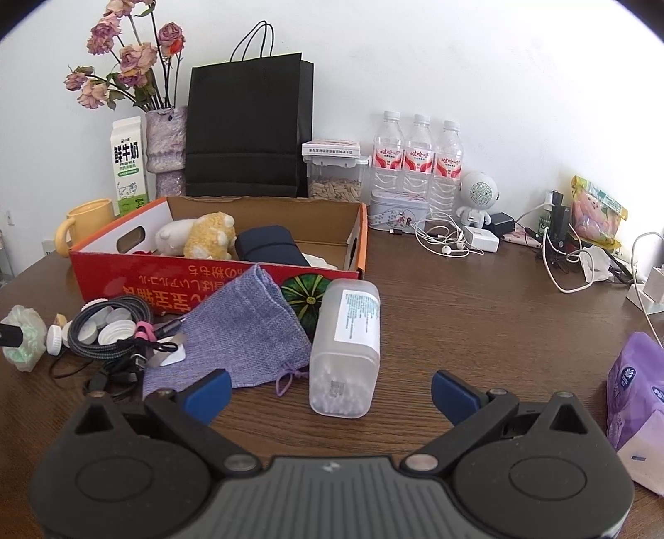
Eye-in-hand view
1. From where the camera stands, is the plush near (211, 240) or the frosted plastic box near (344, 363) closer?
Between the frosted plastic box near (344, 363) and the plush near (211, 240), the nearer to the camera turns out to be the frosted plastic box.
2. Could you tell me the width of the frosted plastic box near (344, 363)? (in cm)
The span of the frosted plastic box near (344, 363) from edge to edge is 3.9 cm.
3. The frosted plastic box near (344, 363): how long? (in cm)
Measured end to end, the frosted plastic box near (344, 363) is approximately 9.9 cm.
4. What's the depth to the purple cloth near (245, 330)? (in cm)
The z-distance from the camera to the purple cloth near (245, 330) is 24.5 cm.
